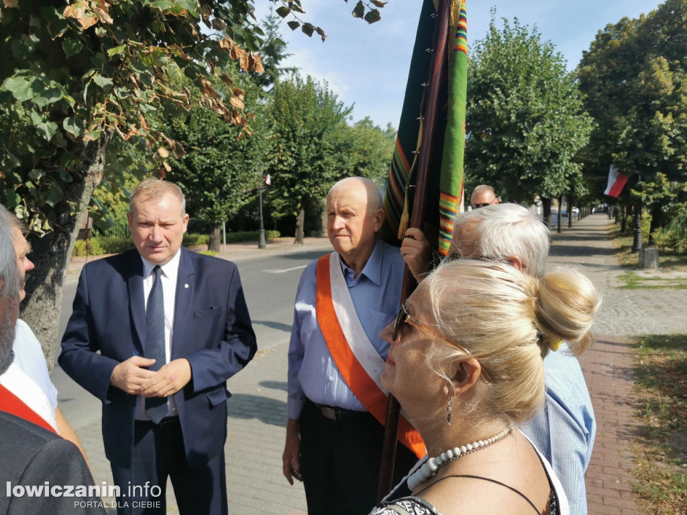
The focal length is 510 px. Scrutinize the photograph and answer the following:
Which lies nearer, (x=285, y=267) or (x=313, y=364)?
(x=313, y=364)

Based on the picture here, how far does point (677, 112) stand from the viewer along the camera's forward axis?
18.8 metres

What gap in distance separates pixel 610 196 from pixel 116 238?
76.1ft

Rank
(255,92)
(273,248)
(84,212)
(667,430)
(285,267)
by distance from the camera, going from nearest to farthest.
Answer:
1. (84,212)
2. (667,430)
3. (285,267)
4. (255,92)
5. (273,248)

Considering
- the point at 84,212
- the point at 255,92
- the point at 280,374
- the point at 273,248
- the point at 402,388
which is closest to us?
the point at 402,388

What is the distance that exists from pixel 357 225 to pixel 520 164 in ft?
51.7

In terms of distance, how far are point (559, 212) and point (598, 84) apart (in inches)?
374

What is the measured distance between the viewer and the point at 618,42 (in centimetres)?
2500

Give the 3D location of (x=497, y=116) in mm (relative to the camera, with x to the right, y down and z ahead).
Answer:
(5104, -4681, 16984)

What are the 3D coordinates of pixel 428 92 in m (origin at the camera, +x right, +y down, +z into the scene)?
(0.29, -0.56, 1.74)

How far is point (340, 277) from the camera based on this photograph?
2.46 m

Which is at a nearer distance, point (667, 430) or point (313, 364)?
point (313, 364)

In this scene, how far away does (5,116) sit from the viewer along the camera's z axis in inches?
124

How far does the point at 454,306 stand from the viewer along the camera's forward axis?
50.4 inches

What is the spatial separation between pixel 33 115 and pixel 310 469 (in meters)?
2.18

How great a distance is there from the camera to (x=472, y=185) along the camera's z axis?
806 inches

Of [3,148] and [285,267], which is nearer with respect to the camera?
[3,148]

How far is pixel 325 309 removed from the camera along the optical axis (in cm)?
239

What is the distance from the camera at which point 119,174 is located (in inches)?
150

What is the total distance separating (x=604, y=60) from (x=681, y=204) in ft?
34.9

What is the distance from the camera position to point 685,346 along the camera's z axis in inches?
294

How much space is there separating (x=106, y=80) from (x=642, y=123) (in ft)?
68.8

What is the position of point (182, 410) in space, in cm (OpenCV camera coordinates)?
(-79, 75, 252)
